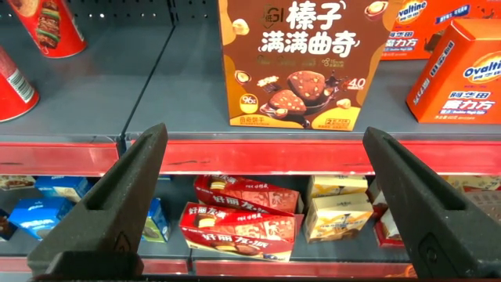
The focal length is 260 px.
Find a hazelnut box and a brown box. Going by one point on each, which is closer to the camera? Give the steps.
Hazelnut box: at (303, 45), depth ≈ 20.7 cm
Brown box: at (340, 214), depth ≈ 52.4 cm
Comparison: 20.7 < 52.4
Closer: hazelnut box
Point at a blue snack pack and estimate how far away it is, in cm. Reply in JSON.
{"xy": [39, 212], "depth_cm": 53.2}
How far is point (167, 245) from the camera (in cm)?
60.2
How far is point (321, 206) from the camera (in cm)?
53.0
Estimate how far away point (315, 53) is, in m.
0.212
